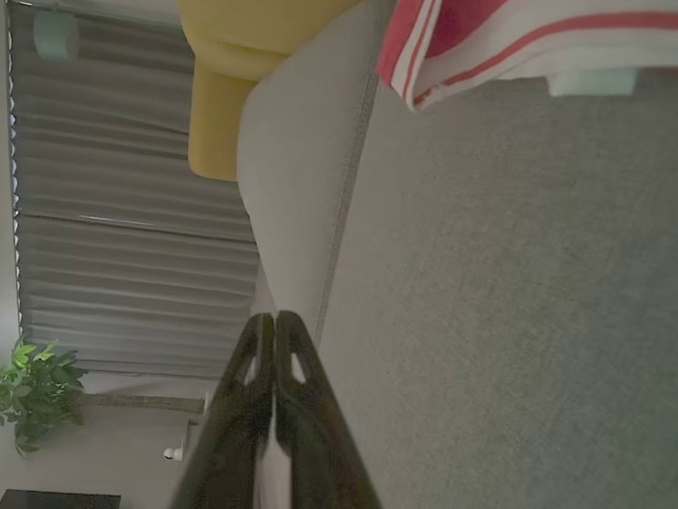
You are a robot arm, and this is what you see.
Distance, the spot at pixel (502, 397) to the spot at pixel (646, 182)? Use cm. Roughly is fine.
About 9 centimetres
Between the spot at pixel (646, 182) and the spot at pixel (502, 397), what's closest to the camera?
The spot at pixel (646, 182)
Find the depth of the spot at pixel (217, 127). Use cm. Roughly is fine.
About 267 centimetres
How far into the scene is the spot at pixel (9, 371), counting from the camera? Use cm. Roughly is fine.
About 288 centimetres
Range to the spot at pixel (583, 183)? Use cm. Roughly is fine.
About 17 centimetres
